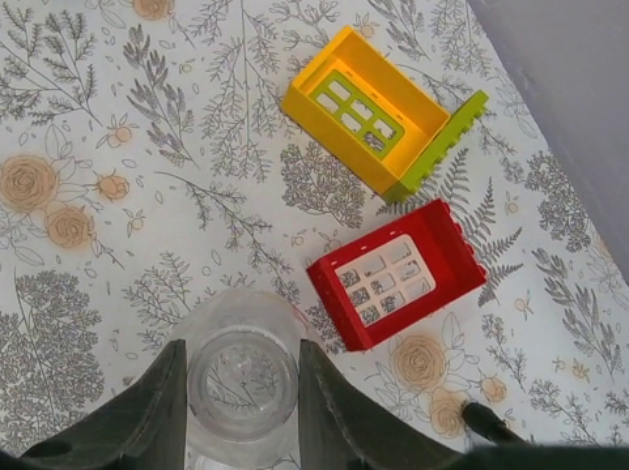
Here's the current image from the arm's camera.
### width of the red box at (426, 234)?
2.5 inches

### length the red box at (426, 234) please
4.0 inches

